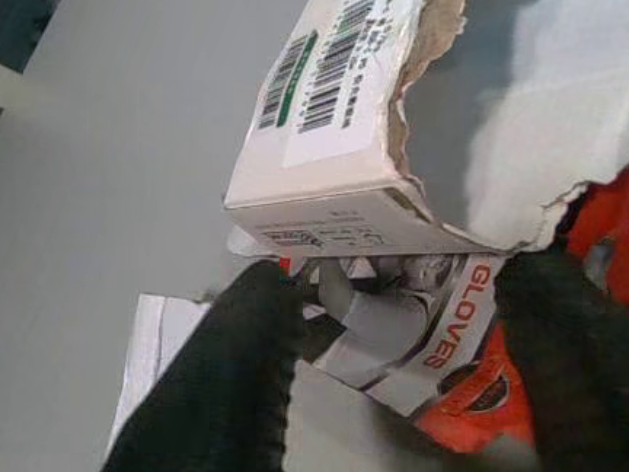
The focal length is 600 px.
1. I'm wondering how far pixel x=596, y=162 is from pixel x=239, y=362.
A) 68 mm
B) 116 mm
A
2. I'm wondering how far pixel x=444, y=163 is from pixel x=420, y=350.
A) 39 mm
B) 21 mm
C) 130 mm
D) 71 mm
A
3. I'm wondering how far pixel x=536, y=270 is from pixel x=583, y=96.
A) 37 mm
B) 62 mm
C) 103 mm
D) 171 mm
A
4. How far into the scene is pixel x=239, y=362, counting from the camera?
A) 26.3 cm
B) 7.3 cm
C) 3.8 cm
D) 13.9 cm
B
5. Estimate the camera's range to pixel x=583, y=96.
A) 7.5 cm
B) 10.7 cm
B
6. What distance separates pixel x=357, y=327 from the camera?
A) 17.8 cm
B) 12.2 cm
B
